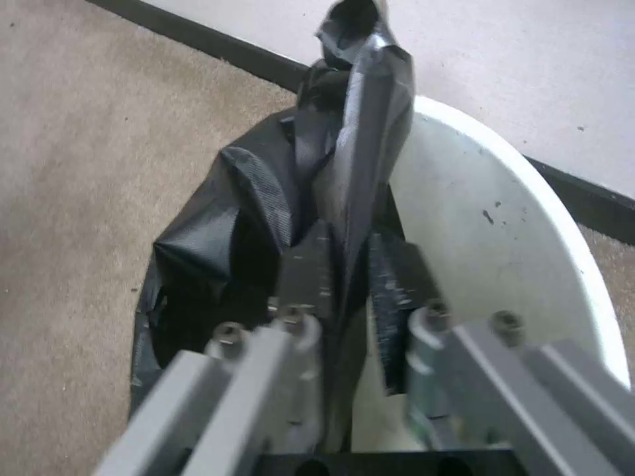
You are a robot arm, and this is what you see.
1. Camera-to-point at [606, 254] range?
45.5 cm
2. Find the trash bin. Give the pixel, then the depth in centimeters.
[503, 218], 21.8 cm
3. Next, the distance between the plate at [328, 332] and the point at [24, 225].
I can't answer that: there isn't a plate in the photo.
